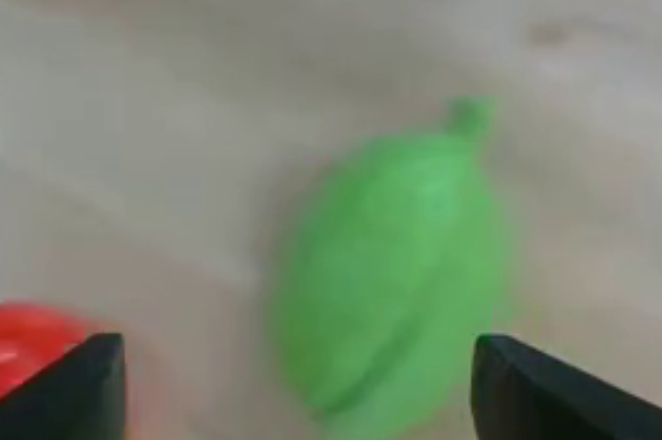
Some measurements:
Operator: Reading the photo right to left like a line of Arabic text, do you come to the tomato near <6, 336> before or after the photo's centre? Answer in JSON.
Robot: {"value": "after"}
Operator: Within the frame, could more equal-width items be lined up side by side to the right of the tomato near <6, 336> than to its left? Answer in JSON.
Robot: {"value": "yes"}
